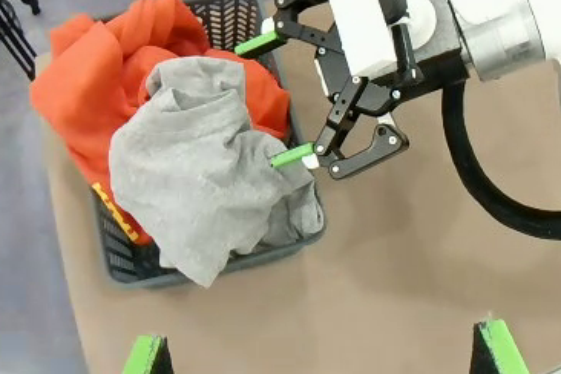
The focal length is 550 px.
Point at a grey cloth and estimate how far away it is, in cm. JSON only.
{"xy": [192, 173], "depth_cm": 44.1}
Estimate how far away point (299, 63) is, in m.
0.732
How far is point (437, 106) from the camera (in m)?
0.737
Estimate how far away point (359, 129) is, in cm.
71.0
